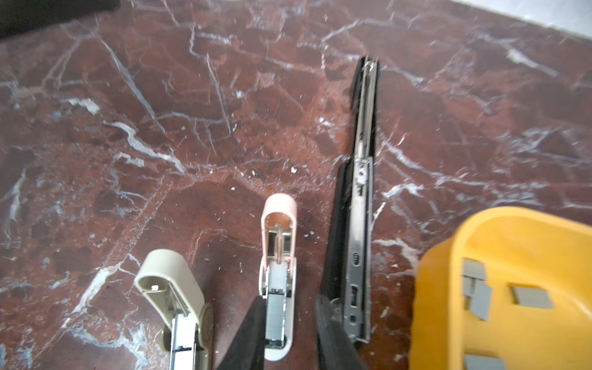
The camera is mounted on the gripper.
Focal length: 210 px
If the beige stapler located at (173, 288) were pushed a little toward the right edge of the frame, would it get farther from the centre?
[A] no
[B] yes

A

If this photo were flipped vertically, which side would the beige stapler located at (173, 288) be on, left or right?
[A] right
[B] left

B

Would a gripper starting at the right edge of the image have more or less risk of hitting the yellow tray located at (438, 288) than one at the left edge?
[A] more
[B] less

A

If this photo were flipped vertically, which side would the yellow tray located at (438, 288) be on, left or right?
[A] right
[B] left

A

